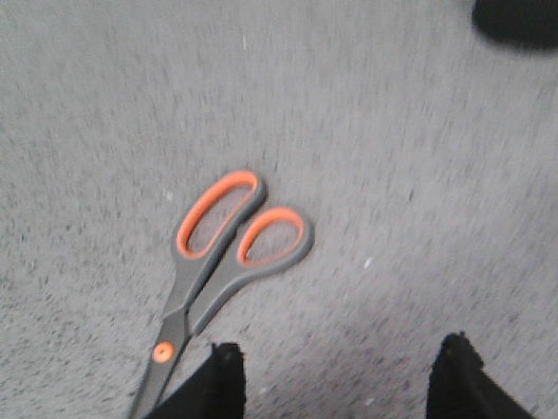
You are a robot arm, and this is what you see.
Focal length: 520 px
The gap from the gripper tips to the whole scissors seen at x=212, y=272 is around 7.9 in.
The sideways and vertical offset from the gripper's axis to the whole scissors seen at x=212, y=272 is 2.8 in left and 2.2 in down.
